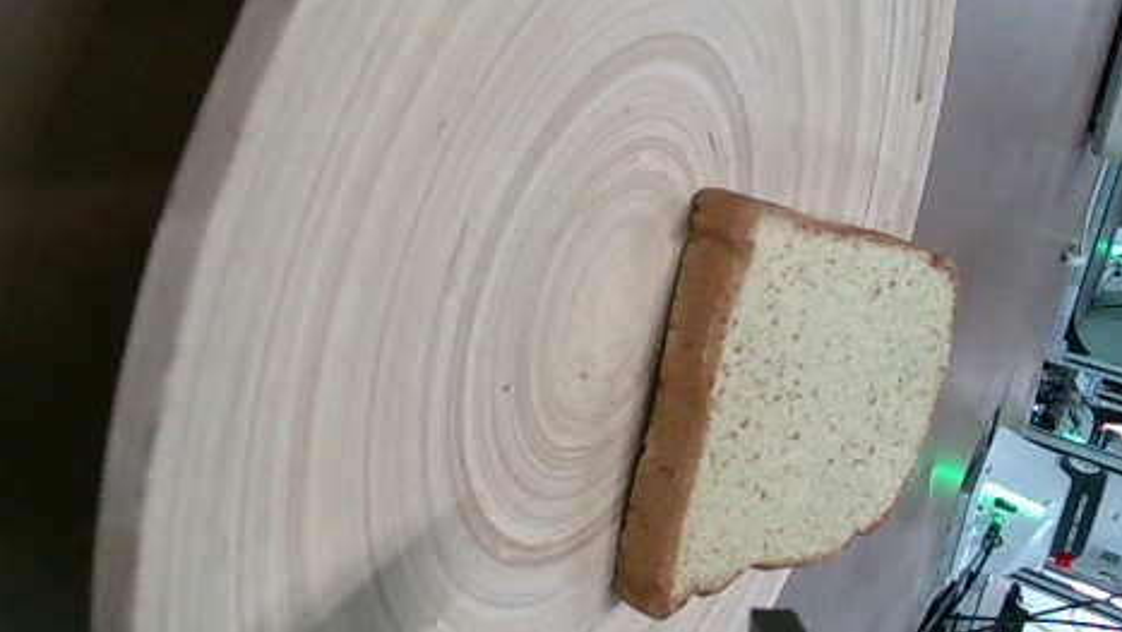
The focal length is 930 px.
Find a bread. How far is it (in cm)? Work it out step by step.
Pixel: (808, 328)
Edges: (758, 568), (833, 225)
Size in the image = √((833 − 758)² + (568 − 225)²) = 351 px
Real size ≈ 10.5 cm
Depth = focal length × real size ÷ size in the image = 930 × 10.5 ÷ 351 = 27.8 cm
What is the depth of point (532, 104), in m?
0.171
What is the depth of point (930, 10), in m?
0.292
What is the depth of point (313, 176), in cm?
10.9
